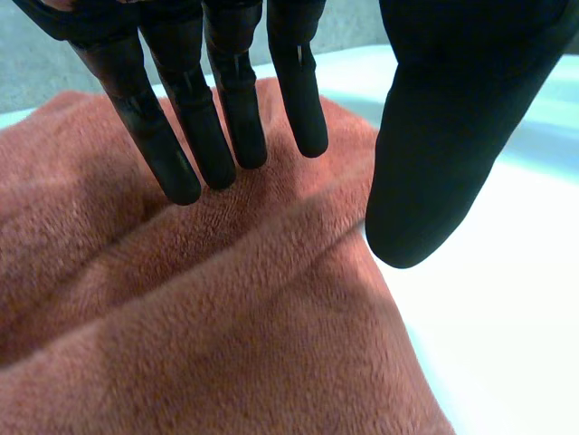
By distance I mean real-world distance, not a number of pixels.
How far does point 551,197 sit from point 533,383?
165 millimetres

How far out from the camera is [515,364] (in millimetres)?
162

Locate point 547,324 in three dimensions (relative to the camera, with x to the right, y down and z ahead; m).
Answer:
(0.130, 0.053, 0.177)

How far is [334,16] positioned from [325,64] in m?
0.149

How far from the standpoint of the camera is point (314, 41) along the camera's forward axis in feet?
2.662

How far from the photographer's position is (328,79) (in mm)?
670

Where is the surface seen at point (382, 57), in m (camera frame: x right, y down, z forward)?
(0.203, -0.360, 0.780)

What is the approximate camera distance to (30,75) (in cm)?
59.3

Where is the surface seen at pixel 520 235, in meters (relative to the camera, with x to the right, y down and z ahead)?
(0.151, 0.010, 0.231)

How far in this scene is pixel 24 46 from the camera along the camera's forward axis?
0.575 metres

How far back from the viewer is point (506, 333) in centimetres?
17.5

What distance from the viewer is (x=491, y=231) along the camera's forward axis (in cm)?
23.6

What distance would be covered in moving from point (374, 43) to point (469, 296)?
85.9 centimetres

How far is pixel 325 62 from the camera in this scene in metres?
0.775

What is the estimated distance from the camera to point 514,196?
26.7 centimetres
